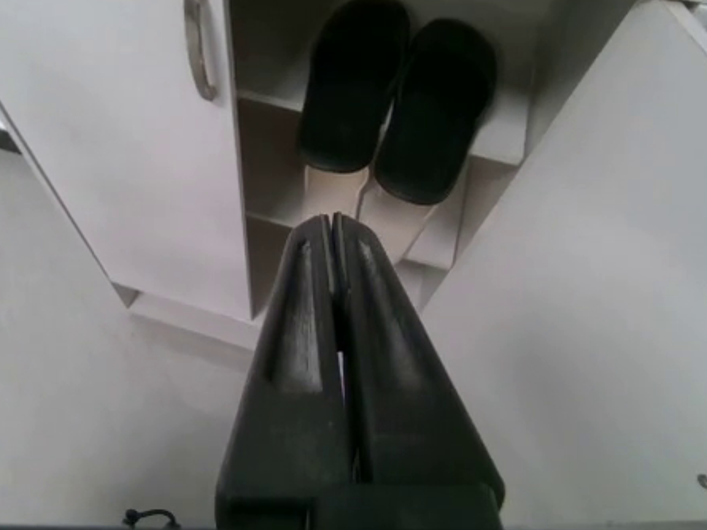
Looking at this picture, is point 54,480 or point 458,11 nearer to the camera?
point 458,11

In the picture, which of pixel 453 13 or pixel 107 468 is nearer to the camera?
pixel 453 13

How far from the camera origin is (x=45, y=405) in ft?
2.953

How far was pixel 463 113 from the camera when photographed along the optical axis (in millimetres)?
492

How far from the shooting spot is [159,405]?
3.021 ft

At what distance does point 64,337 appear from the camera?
3.130ft

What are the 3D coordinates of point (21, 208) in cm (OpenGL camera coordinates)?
(-72.8, 12.4, -105.3)

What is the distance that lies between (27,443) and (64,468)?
85 mm

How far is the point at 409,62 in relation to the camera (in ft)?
1.679

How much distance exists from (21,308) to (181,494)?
493mm

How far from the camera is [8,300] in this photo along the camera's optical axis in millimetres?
974

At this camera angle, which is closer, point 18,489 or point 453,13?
point 453,13

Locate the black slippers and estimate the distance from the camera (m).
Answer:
(401, 103), 0.496 m

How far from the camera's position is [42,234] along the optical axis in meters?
1.041

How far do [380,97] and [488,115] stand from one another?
10.6cm

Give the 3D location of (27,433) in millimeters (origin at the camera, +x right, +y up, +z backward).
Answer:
(-594, -310, -879)

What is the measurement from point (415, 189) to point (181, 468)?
0.692 m

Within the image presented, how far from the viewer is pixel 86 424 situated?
896 millimetres
